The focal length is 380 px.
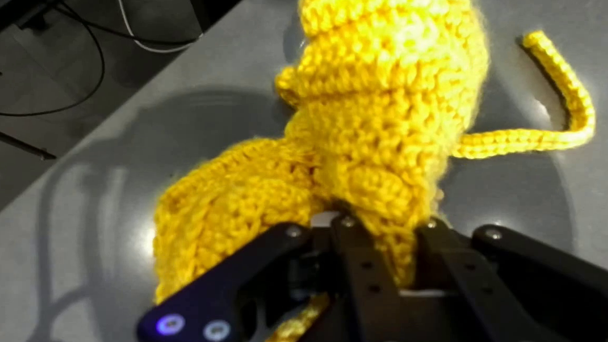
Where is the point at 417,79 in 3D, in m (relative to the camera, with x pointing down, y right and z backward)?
(-0.029, 0.036, -0.122)

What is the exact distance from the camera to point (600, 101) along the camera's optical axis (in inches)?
8.58

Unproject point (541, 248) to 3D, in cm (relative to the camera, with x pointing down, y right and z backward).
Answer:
(2.3, 7.1, -11.6)

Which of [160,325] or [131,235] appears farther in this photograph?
[131,235]

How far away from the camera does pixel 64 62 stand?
4.001 ft

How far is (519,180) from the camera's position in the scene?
208mm

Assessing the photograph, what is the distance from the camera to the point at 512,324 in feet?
0.25

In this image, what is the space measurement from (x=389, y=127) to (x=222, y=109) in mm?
120

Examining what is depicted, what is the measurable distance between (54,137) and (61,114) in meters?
0.07

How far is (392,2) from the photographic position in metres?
0.12

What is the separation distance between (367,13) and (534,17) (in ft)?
0.53

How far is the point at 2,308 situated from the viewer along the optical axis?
19.2 centimetres

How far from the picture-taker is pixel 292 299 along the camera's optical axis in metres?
0.12

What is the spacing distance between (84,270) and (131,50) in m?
1.21

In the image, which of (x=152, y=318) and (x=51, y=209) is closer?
(x=152, y=318)

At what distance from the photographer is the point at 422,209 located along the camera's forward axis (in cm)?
12.5

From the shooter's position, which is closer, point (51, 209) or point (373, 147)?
point (373, 147)

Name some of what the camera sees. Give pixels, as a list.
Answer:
- thin cord [535, 138]
